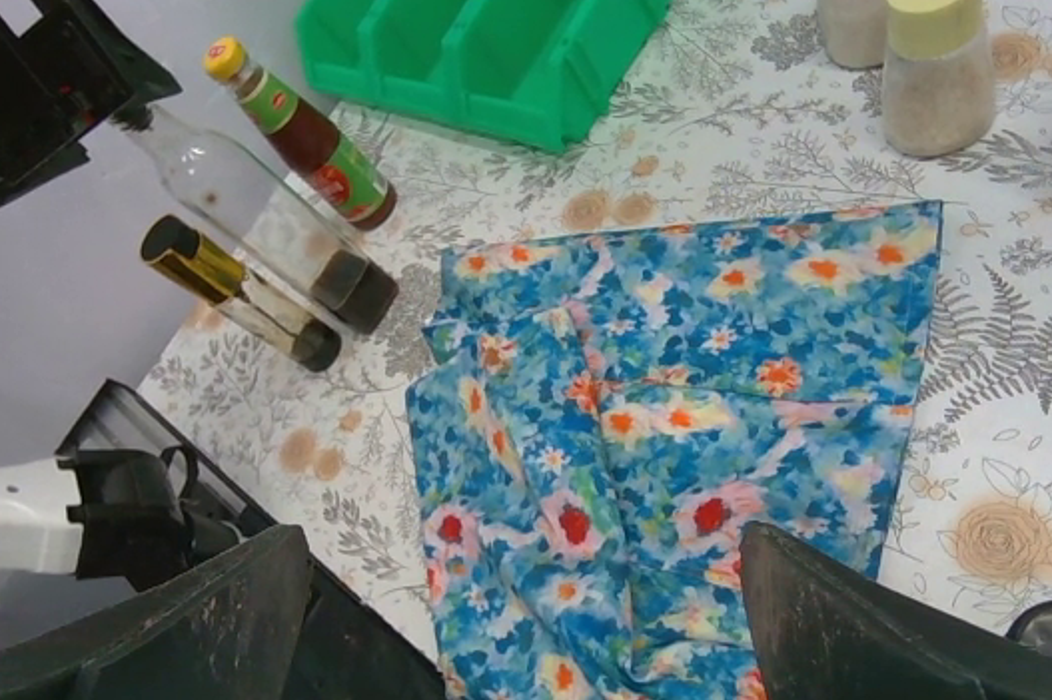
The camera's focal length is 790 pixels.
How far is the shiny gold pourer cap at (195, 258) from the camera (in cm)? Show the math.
Physical span ≈ 3.8 cm
Opposite edges: (179, 283), (209, 238)
Span in the image = √((209 - 179)² + (283 - 238)²) = 54 px
Distance = focal length · physical span / span in the image = 790 · 3.8 / 54 = 55.6 cm
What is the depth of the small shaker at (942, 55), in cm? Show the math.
Physical span ≈ 5.5 cm
Opposite edges: (887, 55), (991, 55)
Span in the image = 991 - 887 = 104 px
Distance = focal length · physical span / span in the image = 790 · 5.5 / 104 = 41.8 cm
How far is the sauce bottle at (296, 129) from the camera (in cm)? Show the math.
Physical span ≈ 19.0 cm
Opposite edges: (213, 46), (385, 218)
Span in the image = √((385 - 213)² + (218 - 46)²) = 243 px
Distance = focal length · physical span / span in the image = 790 · 19.0 / 243 = 61.8 cm
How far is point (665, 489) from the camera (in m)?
0.473
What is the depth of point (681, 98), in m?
0.600
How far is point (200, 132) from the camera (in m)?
0.512
